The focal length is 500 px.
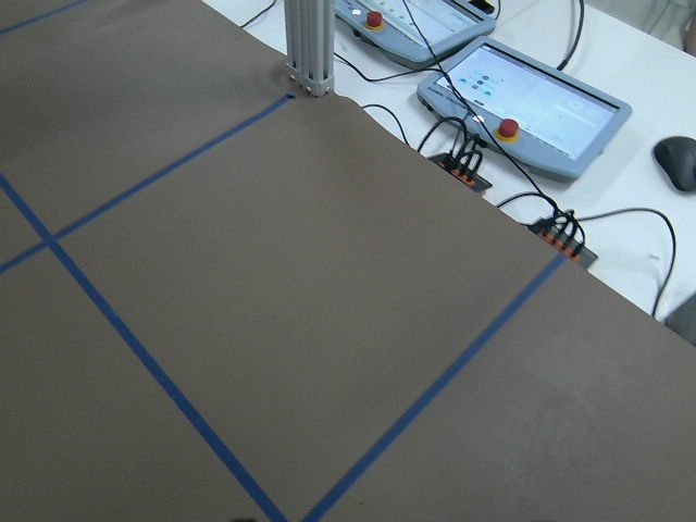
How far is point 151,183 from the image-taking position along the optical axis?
590 millimetres

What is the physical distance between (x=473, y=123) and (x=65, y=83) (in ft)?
1.94

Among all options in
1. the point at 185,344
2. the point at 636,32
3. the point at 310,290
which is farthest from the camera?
the point at 636,32

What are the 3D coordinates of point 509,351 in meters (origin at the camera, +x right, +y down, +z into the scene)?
(0.157, 0.091, 0.494)

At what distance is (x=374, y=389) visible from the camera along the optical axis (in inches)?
18.32

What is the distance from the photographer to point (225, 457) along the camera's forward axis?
426 millimetres

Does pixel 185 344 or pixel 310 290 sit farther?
pixel 310 290

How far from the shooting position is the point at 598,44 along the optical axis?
3.183ft

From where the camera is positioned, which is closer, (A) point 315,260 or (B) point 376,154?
(A) point 315,260

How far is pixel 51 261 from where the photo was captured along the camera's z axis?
0.53m

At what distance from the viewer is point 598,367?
19.24 inches

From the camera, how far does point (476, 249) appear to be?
560 mm

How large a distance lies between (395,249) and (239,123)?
27.3 cm

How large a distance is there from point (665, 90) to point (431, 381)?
77.2 cm

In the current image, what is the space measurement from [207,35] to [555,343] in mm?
647

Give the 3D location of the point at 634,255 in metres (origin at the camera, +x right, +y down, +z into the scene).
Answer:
(0.393, -0.006, 0.692)

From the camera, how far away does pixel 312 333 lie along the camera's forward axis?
0.49 m

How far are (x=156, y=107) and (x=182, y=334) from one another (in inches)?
13.38

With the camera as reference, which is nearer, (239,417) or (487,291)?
(239,417)

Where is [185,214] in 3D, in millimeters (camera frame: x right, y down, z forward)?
(-185, -50, 567)

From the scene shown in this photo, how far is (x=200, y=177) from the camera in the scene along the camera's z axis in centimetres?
59.9

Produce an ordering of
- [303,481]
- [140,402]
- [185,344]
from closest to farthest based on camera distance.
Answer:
[303,481] → [140,402] → [185,344]

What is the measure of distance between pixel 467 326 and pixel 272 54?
0.49m
